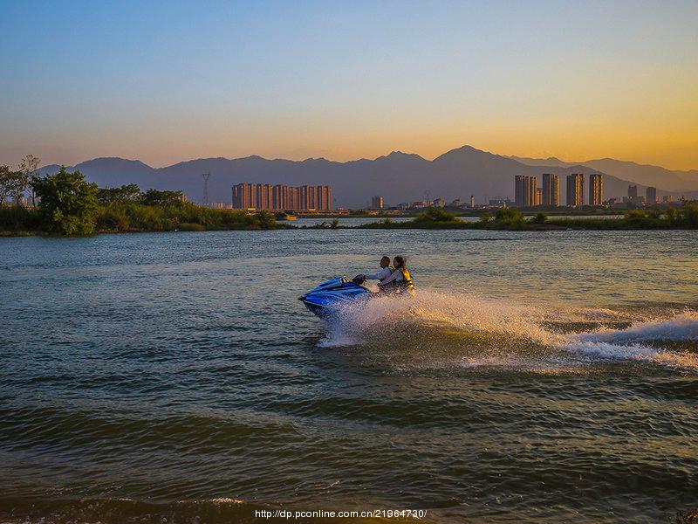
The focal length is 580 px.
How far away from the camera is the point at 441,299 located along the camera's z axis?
18.0 metres

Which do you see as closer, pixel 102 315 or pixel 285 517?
pixel 285 517

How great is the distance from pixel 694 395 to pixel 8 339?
53.3 ft

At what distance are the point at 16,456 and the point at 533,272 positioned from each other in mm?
27703

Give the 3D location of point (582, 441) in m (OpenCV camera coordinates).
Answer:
(3.35, 2.58, 8.45)

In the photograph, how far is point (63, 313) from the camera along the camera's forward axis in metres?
19.9

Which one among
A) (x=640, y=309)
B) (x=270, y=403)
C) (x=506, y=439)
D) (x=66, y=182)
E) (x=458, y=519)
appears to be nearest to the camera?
(x=458, y=519)

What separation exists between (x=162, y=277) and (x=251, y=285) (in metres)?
6.90

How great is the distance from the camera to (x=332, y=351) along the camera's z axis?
46.0 ft

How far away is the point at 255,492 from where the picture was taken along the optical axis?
706 cm

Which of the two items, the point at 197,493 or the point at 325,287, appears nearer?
the point at 197,493

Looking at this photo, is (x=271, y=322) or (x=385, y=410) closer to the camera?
(x=385, y=410)

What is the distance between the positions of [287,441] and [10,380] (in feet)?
22.3

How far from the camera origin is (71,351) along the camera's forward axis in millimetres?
14264

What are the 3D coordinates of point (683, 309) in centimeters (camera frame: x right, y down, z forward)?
(1086, 155, 1919)

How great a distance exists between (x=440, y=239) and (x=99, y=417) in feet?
208

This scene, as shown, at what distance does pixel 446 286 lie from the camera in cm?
2657

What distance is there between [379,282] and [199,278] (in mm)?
16715

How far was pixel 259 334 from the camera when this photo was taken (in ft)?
52.7

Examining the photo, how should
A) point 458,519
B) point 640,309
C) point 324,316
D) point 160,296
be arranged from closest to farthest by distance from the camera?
point 458,519 < point 324,316 < point 640,309 < point 160,296

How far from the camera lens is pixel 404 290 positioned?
16662mm

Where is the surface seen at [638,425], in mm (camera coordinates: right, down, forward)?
(4456, 2523, 9088)

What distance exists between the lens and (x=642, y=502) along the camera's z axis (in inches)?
268
